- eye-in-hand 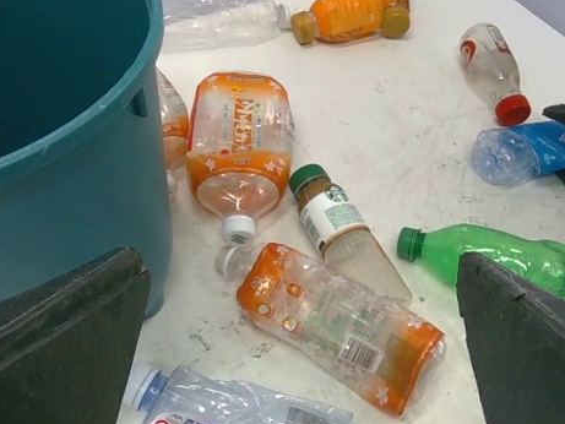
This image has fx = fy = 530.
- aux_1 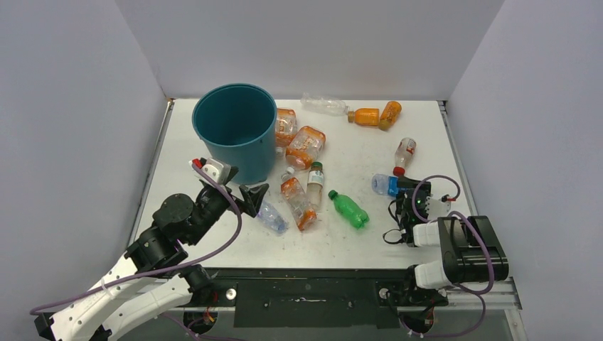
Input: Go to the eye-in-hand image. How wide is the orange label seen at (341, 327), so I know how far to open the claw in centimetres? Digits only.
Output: 7.7
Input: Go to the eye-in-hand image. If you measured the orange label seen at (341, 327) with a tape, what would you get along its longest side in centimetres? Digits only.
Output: 16.8
